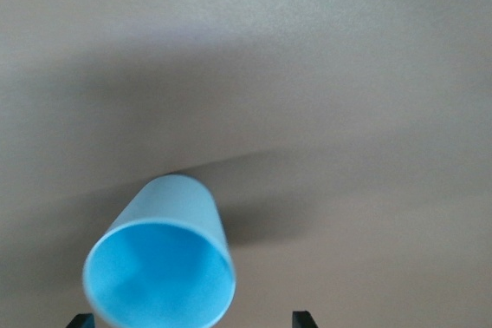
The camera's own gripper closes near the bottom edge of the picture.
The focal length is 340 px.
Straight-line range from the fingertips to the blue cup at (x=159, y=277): 0.056 m.
